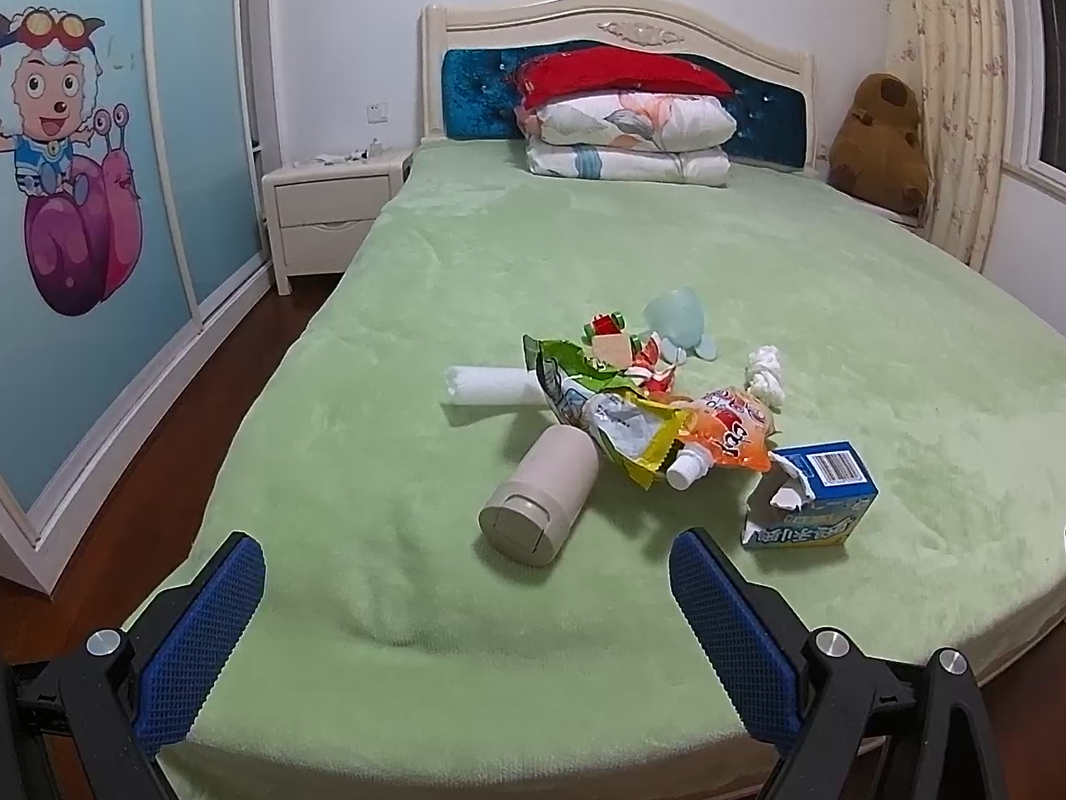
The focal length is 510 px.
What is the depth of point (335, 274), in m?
1.955
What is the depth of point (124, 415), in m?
1.081
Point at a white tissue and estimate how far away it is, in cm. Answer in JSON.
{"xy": [762, 366], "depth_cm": 41.7}
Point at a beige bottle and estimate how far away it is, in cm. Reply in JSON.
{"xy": [532, 511], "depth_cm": 26.3}
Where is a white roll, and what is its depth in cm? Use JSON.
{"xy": [473, 385], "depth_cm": 39.0}
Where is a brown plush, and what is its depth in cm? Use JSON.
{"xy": [877, 157], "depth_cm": 150.4}
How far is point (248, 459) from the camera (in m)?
0.359
